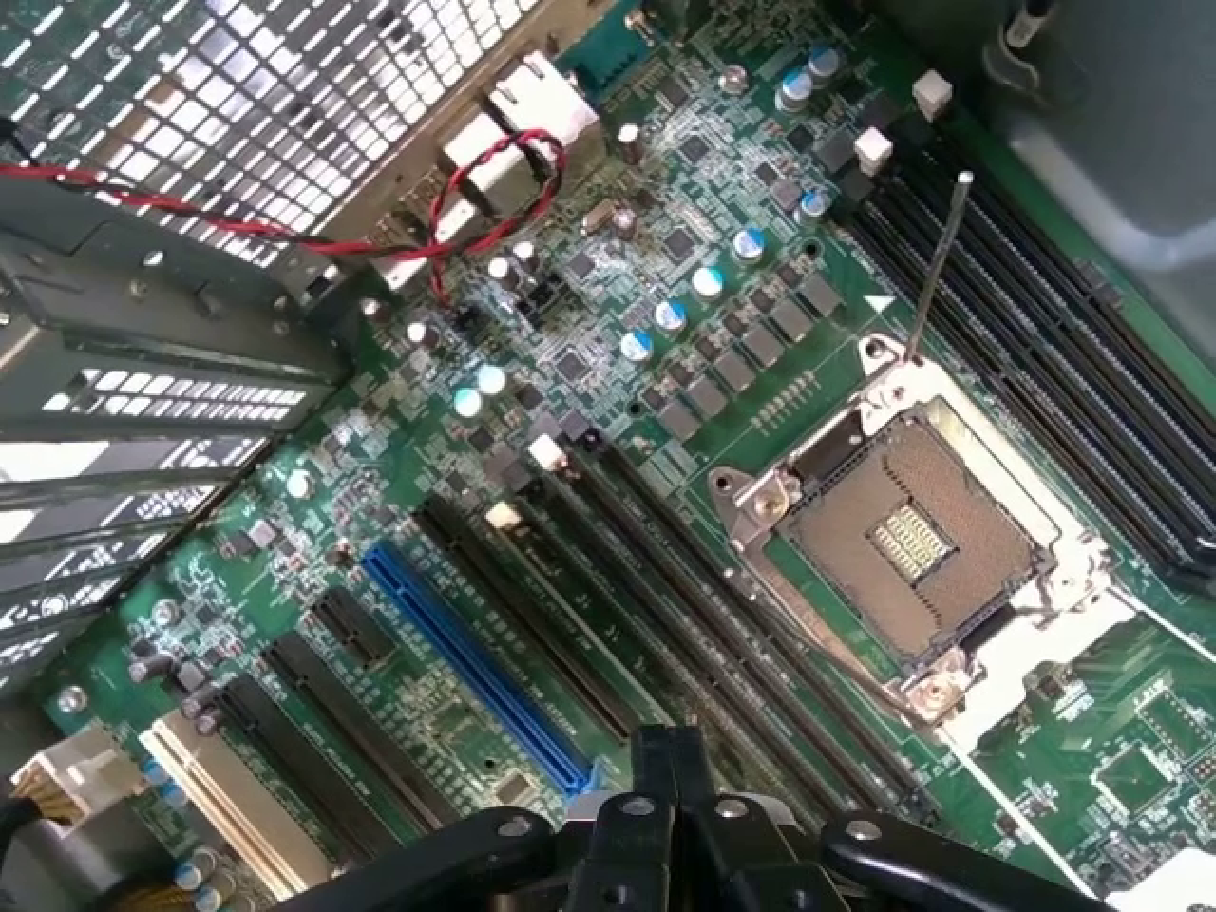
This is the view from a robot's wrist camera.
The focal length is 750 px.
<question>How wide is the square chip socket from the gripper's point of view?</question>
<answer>0.088 m</answer>
